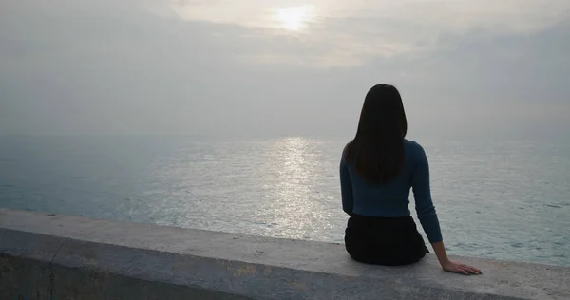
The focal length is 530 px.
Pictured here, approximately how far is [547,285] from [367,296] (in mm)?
1089

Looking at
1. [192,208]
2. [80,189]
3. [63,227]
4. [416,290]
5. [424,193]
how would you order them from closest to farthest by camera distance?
1. [416,290]
2. [424,193]
3. [63,227]
4. [192,208]
5. [80,189]

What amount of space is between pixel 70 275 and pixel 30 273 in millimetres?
373

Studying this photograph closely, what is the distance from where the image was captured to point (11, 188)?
60.5 m

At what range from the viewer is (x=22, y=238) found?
4043mm

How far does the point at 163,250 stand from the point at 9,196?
5680 cm

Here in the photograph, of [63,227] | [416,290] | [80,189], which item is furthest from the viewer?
[80,189]

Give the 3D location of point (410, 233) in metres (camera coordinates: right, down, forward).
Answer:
(0.89, 0.59, 3.73)

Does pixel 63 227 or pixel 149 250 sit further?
pixel 63 227

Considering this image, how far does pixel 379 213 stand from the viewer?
12.2ft

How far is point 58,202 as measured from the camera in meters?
51.5

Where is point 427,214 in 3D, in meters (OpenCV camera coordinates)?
(0.98, 0.44, 3.63)

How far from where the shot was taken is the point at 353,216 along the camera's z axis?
12.7 feet

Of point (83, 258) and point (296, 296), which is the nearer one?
point (296, 296)

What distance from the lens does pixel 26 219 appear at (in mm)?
4688

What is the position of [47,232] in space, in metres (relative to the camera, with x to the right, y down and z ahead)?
(-1.86, 0.64, 4.14)

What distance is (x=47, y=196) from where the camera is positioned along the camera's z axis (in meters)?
56.2

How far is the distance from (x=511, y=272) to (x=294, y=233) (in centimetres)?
3256

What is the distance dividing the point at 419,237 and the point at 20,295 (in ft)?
9.54

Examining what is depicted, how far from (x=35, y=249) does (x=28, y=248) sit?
7 cm

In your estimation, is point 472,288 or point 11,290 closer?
point 472,288

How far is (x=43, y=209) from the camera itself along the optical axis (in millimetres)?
47000

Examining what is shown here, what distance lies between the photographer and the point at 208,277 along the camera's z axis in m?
3.33
